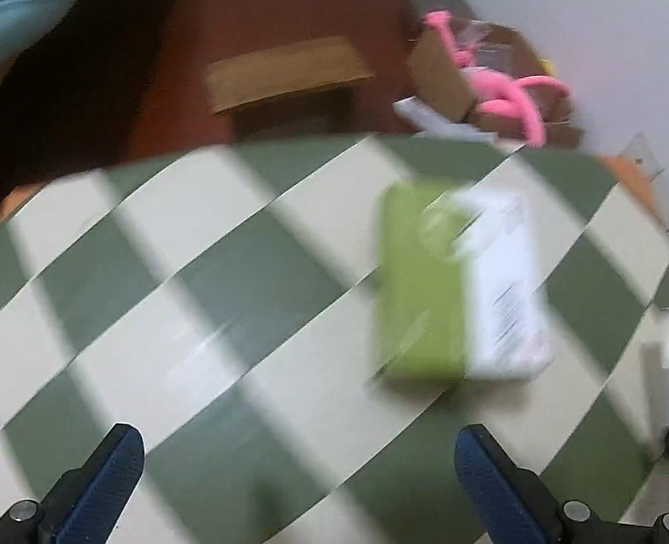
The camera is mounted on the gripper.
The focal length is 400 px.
Operator: I want the one farther from the camera, the green box located at column 430, row 289 or the checkered bench located at column 178, row 328.
Robot: The farther one is the checkered bench.
Operator: the depth at the spot at column 257, row 366? Round it.
Robot: Its depth is about 19 cm.
Operator: What is the Euclidean distance between the spot at column 120, row 438 and the spot at column 318, row 306? Round it.
Robot: roughly 13 cm
Operator: Now determine: the spot at column 318, row 306 or the spot at column 120, row 438, which is farther from the camera?
Robot: The spot at column 318, row 306, I'd say.
